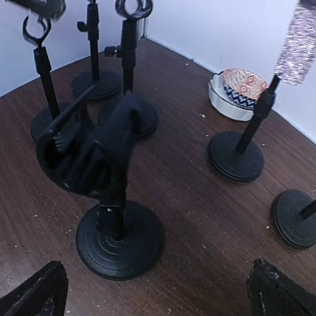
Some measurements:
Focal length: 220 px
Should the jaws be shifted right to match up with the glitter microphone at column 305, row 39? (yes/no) yes
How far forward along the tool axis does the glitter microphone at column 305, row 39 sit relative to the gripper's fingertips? Along the gripper's pointing direction, the glitter microphone at column 305, row 39 lies ahead of the fingertips by 129 millimetres.
